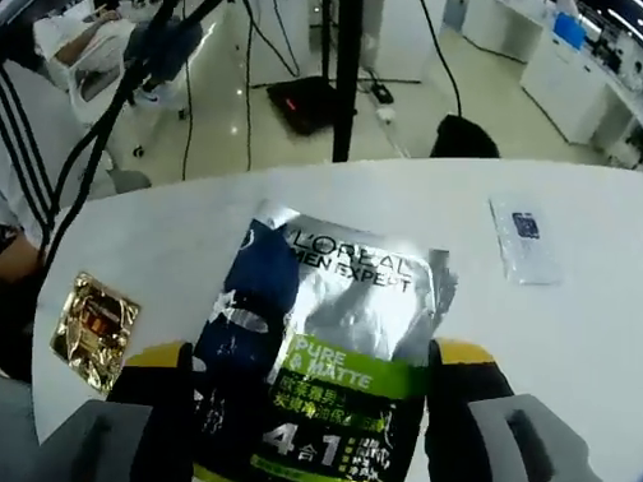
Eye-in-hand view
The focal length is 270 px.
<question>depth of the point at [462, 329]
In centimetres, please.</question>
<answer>12.3</answer>
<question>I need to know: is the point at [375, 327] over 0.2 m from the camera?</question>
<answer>No</answer>
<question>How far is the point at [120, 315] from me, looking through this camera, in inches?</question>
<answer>4.6</answer>
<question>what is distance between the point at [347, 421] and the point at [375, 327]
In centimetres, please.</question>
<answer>4.7</answer>
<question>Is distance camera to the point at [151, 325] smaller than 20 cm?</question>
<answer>Yes</answer>
